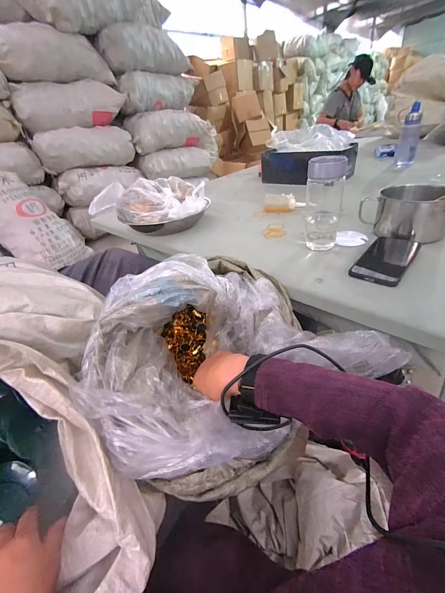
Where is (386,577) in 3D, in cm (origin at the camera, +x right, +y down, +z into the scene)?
(12.6, 21.6, 20.5)

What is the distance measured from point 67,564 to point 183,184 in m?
0.815

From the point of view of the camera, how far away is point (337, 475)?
0.699m

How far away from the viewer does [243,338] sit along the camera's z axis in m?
0.460

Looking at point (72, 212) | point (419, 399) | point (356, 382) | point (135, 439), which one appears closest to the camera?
point (419, 399)

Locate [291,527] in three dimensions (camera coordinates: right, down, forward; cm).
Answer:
(16.4, 54.7, 63.1)

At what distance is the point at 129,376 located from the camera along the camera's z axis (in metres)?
0.367

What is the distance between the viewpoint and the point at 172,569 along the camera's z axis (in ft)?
1.291

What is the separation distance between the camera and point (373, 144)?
59.24 inches

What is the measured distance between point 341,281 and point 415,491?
310 mm

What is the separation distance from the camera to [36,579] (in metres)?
0.281

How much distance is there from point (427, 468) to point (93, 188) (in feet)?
8.812

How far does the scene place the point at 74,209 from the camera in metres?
2.333

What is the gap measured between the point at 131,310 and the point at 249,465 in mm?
282

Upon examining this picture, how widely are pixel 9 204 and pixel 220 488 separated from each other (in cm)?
215.6

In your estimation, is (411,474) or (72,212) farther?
(72,212)

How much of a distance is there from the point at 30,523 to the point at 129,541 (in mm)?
144

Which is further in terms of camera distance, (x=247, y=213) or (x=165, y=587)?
(x=247, y=213)

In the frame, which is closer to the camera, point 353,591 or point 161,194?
point 353,591

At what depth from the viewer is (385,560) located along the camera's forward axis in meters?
0.210

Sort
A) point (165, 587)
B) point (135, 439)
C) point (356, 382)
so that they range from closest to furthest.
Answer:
point (356, 382)
point (135, 439)
point (165, 587)

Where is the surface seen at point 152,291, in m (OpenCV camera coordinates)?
(-0.103, -0.008, 0.389)

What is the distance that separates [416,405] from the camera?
27.1 centimetres
